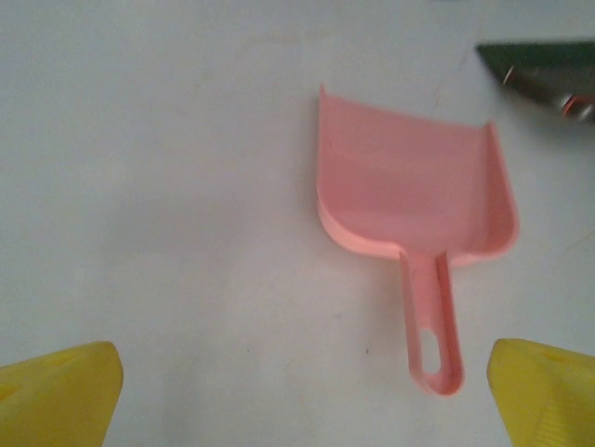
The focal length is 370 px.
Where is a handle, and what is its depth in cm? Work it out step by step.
Pixel: (426, 275)
Endpoints: (426, 255), (438, 393)
Size in pixels = √((438 - 426)² + (393 - 255)²) = 139 px
Actual size ≈ 7.8 cm
Depth = focal length × actual size / size in pixels = 370 × 7.8 / 139 = 20.8 cm
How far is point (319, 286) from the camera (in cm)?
23.2
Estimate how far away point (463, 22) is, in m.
0.341
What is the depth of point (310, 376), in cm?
21.2
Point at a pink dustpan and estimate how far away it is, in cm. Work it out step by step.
Pixel: (414, 190)
Endpoints: (334, 239), (510, 245)
Size in pixels = √((510 - 334)² + (245 - 239)²) = 176 px
Actual size ≈ 12.1 cm
Depth = focal length × actual size / size in pixels = 370 × 12.1 / 176 = 25.4 cm
